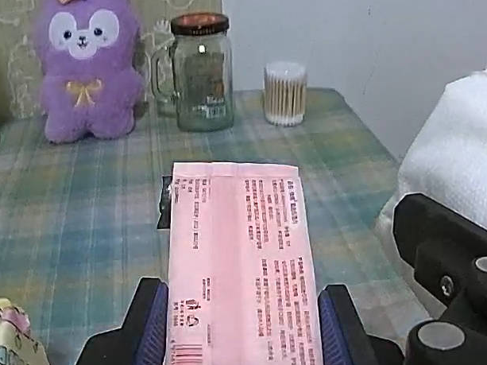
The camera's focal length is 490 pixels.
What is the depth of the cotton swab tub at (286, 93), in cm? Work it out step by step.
Real span ≈ 8.4 cm
Edges: (283, 126), (286, 62)
Apparent span = √((286 − 283)² + (126 − 62)²) = 64 px
Depth = focal length × real span ÷ apparent span = 490 × 8.4 ÷ 64 = 64.3 cm
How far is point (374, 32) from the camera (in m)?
0.72
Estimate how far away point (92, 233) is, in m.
0.45
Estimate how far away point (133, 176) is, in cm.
53.4
